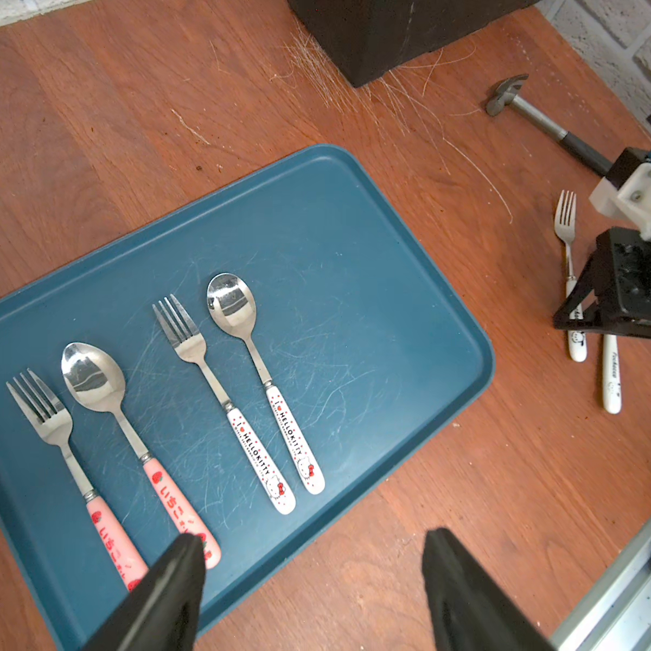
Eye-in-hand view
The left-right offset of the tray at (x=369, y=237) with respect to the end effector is 4.9 cm right.
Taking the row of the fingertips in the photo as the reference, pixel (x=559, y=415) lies above it.
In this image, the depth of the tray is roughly 35.1 cm.
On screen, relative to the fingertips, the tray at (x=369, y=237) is higher.
